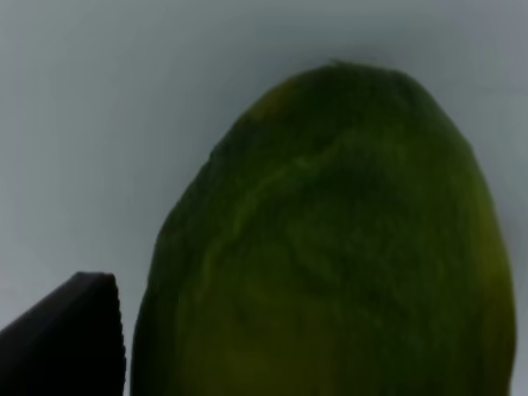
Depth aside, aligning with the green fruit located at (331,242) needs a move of 0.4 cm left and 2.2 cm up.
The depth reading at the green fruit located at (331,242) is 9.8 cm.
